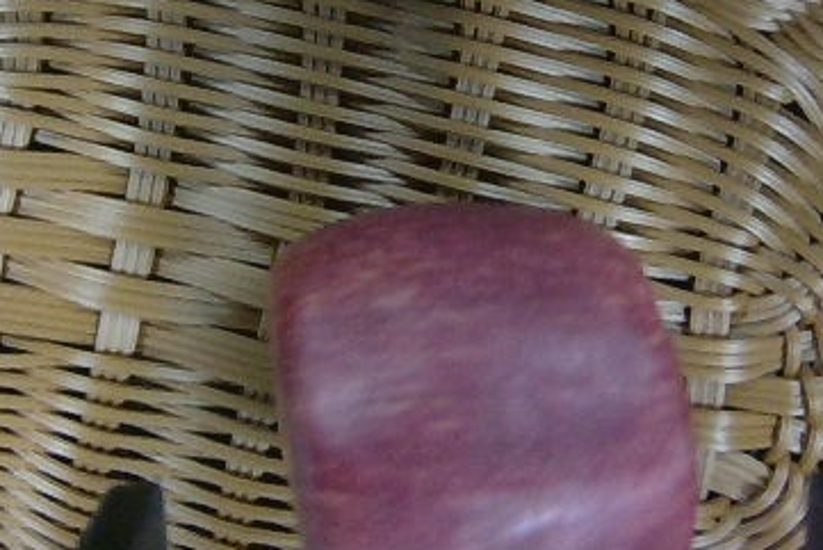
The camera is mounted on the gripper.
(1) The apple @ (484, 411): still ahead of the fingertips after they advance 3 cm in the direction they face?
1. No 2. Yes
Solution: 1. No
